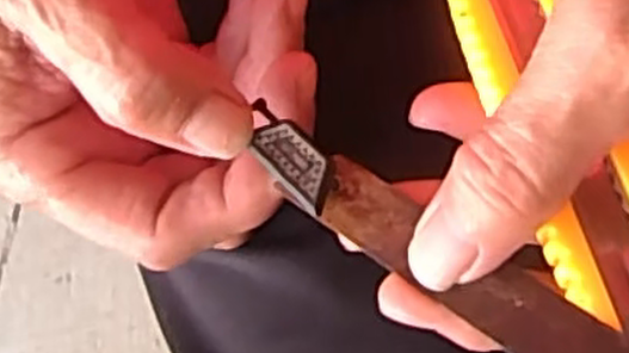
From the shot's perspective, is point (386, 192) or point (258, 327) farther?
point (258, 327)

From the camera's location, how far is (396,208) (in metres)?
0.227

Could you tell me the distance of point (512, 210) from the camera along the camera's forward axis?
0.194 metres

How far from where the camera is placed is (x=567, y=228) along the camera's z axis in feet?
0.675

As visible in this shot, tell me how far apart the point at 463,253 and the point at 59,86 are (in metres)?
0.118

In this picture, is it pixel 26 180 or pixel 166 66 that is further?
pixel 26 180

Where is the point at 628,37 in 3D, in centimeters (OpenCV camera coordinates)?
(6.2, -2.7, 17.6)

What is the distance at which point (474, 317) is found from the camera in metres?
0.205

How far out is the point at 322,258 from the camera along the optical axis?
264 millimetres

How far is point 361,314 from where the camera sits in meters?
0.250

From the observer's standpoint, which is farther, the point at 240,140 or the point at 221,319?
the point at 221,319

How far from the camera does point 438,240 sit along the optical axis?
8.21 inches

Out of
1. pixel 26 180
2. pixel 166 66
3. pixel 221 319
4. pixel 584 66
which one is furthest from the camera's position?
pixel 221 319

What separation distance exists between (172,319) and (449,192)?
0.470ft

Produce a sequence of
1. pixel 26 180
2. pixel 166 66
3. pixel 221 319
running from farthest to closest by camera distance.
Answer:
pixel 221 319 > pixel 26 180 > pixel 166 66

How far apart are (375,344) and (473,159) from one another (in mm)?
69

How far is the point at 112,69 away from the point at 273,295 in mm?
85

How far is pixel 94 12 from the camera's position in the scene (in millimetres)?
226

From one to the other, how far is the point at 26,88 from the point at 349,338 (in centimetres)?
10.6

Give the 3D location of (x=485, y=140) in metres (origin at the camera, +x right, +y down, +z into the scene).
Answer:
(0.036, -0.008, 0.195)

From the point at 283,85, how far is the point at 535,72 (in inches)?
3.31

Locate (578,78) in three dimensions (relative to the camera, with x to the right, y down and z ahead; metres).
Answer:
(0.053, -0.020, 0.182)

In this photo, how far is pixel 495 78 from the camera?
0.229 metres
